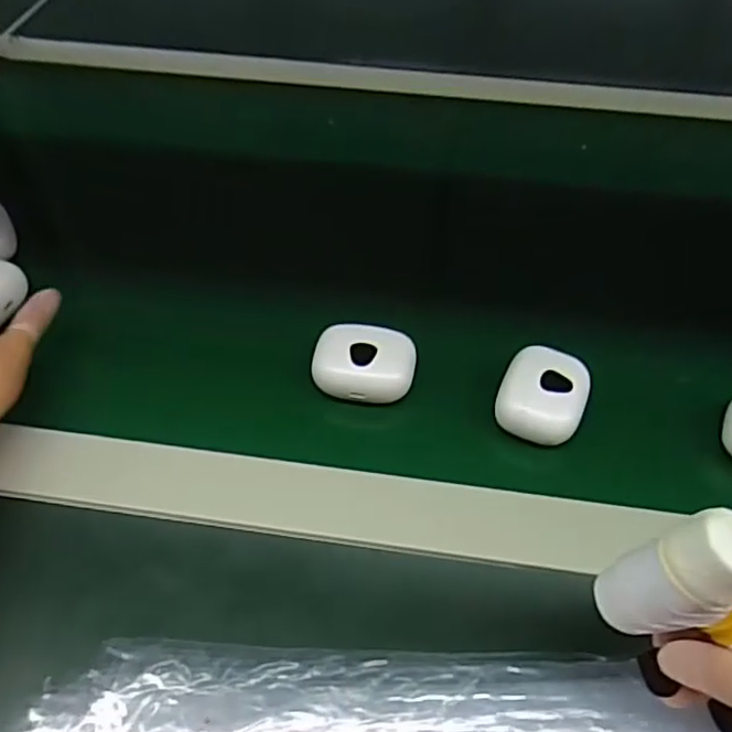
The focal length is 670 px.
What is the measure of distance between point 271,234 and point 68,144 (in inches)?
8.57

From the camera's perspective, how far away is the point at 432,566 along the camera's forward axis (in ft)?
1.087

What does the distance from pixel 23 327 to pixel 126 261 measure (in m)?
0.311

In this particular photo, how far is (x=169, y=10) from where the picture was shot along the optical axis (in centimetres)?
93.7

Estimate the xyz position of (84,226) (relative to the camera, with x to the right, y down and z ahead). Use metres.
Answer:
(-0.287, -0.142, 0.682)

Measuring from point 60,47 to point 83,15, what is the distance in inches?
11.19

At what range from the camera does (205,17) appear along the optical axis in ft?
3.150

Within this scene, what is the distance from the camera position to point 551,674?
0.959 ft

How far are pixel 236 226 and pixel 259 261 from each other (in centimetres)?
4.4

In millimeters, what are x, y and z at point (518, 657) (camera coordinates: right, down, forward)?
(68, 130, 299)

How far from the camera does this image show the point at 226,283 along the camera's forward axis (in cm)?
70.2

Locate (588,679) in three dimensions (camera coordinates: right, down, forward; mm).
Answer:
(96, 136, 290)

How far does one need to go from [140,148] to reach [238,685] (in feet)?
1.799

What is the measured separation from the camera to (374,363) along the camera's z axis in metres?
0.385

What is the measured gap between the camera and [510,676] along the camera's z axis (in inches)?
11.50

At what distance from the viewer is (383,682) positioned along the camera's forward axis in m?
0.292

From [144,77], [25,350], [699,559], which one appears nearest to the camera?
[699,559]

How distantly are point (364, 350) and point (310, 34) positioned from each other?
78.7 centimetres

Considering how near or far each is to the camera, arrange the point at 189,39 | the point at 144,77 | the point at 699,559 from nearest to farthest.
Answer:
1. the point at 699,559
2. the point at 144,77
3. the point at 189,39

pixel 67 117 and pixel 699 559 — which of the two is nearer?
pixel 699 559

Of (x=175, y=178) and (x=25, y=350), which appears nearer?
(x=25, y=350)

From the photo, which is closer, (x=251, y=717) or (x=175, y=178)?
(x=251, y=717)

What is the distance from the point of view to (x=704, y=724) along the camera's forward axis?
0.891 feet
